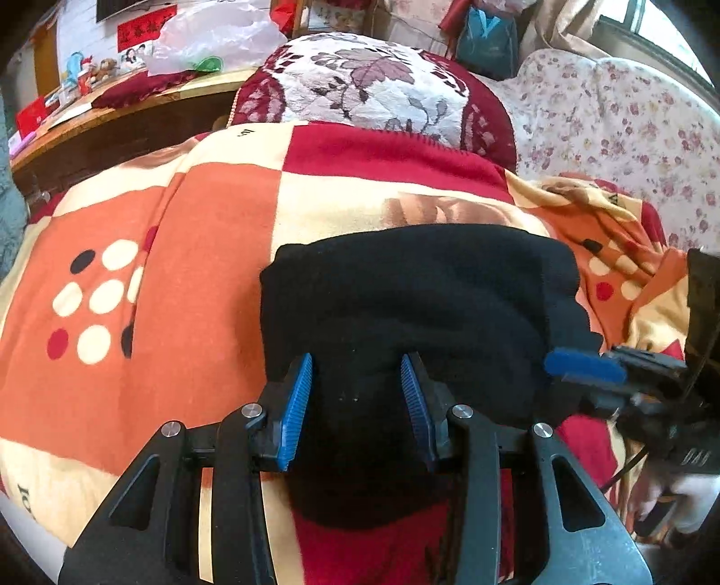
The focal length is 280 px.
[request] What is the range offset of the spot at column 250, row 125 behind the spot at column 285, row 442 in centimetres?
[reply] 22.0
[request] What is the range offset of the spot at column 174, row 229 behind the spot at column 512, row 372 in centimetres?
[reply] 4.3
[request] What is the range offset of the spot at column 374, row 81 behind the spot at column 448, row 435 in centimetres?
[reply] 27.4
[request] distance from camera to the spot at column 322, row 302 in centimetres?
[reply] 12.4
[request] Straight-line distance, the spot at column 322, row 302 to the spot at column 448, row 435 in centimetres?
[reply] 7.8
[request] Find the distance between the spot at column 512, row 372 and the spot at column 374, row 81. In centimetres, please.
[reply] 44.1
